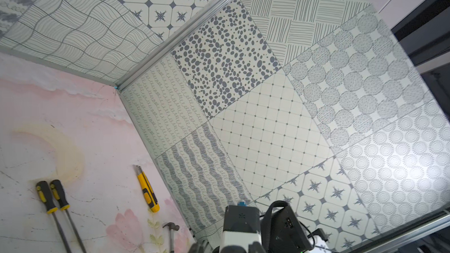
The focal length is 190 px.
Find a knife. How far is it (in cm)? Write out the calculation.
Location: (147, 192)
Edge pixels: (136, 165), (156, 212)
Size in pixels = sqrt((156 - 136)^2 + (212 - 165)^2) = 51 px
Actual size: about 16.6 cm
Depth = focal length * actual size / size in pixels = 190 * 16.6 / 51 = 61.8 cm
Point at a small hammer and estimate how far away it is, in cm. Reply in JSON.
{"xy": [172, 245], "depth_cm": 61.4}
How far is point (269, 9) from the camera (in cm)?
70.0
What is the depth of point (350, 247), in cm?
68.6
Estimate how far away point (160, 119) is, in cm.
84.0
